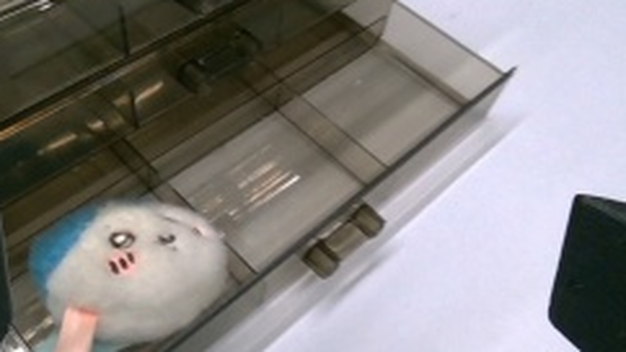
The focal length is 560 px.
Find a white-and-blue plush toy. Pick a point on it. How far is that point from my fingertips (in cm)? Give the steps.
Where the fingertips would meet: pixel (291, 247), depth ≈ 11.4 cm
White-and-blue plush toy: pixel (130, 257), depth ≈ 16.4 cm
Forward = object depth - fingertip depth = 16.4 - 11.4 = 5.0 cm
Right of the fingertips ≈ -4.3 cm
Down from the fingertips ≈ 0.6 cm
Distance = √(forward² + right² + down²) = √(5.0² + (-4.3)² + 0.6²) = 6.6 cm
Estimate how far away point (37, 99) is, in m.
0.160
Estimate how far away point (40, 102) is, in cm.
16.1
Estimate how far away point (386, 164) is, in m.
0.249
